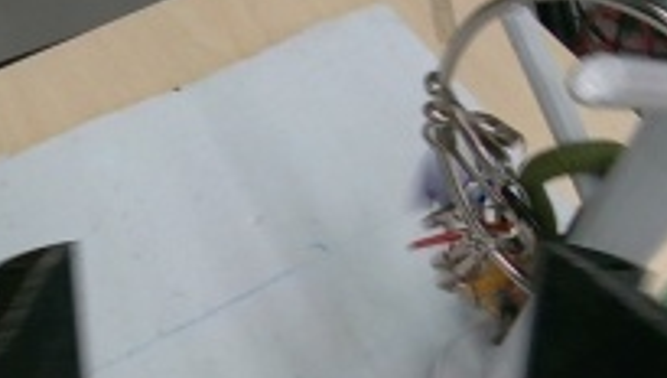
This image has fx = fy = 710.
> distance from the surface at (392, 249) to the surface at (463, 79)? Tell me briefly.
Close to 12.1 centimetres.
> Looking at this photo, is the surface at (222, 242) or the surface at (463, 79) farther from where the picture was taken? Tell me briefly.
the surface at (463, 79)
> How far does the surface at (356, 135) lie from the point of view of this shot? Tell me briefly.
Looks like 37.7 centimetres.
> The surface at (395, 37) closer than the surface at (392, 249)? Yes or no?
No
